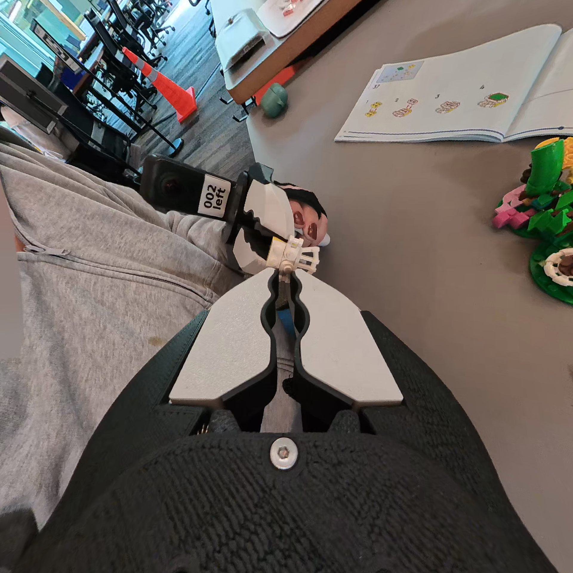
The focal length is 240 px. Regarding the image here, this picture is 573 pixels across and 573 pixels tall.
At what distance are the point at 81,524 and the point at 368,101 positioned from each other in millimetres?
453

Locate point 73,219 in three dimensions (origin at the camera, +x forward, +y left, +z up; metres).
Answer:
(0.237, 0.210, 0.066)

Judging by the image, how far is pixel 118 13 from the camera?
3.54m

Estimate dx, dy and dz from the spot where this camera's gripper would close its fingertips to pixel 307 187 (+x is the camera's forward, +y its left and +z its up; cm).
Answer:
(20.3, -3.1, 13.4)

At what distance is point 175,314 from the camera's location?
0.23 m

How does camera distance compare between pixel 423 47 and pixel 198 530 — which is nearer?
pixel 198 530

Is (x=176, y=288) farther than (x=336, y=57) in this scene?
No

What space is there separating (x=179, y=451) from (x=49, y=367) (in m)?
0.19

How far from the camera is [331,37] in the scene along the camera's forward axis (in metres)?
0.46

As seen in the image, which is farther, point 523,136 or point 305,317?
point 523,136

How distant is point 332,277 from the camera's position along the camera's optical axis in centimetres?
27.7

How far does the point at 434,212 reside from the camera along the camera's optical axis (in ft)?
0.79

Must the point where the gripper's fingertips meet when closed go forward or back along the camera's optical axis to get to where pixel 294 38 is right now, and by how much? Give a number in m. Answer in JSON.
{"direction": "forward", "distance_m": 0.284}

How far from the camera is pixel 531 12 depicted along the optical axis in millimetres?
262

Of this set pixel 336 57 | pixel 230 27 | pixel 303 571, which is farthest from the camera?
pixel 230 27

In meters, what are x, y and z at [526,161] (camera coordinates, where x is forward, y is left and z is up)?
(0.216, -0.216, 0.113)

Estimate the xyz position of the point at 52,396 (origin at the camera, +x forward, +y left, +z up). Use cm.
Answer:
(16.0, 15.6, -7.3)

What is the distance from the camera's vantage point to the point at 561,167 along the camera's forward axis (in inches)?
6.54

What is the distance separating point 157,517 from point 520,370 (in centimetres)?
23.2

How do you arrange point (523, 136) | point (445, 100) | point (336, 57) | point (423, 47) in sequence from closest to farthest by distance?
point (523, 136), point (445, 100), point (423, 47), point (336, 57)

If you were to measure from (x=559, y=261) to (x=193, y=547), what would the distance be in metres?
0.25

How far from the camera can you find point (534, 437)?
15.9 cm

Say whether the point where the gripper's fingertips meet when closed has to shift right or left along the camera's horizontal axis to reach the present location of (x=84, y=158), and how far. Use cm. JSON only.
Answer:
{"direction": "left", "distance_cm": 159.9}

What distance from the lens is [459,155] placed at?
249 millimetres

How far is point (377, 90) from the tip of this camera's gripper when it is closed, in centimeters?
35.6

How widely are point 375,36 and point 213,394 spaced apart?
55.5 cm

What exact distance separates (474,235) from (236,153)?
2037 mm
